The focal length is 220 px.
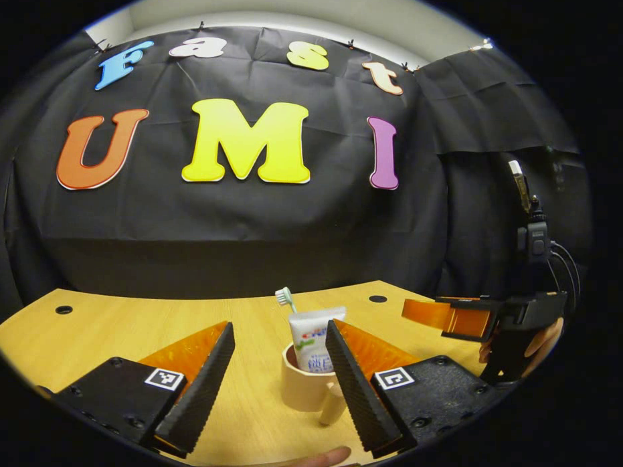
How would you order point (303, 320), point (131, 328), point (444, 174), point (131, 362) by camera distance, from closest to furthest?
1. point (131, 362)
2. point (303, 320)
3. point (131, 328)
4. point (444, 174)

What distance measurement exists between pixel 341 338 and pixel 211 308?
17.09 inches

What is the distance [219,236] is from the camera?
494 millimetres

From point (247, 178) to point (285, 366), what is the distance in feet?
1.629

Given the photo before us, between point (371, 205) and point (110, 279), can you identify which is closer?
point (110, 279)

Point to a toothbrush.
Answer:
(284, 298)

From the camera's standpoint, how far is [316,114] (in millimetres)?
616

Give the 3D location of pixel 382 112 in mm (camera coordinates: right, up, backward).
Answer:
(298, 536, -689)

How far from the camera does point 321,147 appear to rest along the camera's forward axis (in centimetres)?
62.2

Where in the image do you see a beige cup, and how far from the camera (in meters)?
(305, 387), 0.154 meters

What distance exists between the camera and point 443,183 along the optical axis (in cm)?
83.2

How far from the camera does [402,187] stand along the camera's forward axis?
71.7cm

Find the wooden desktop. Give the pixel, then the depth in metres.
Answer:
(125, 332), 0.242 metres

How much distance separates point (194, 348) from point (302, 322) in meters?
0.086

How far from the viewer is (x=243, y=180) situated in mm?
522

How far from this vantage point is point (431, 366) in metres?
0.067

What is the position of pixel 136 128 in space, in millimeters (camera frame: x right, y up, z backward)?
(-459, 336, -366)

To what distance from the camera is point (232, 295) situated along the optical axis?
0.516 m

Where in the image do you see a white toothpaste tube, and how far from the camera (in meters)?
[314, 336], 0.155 meters

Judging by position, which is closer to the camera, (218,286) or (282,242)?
(218,286)

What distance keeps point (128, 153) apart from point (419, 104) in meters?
1.207
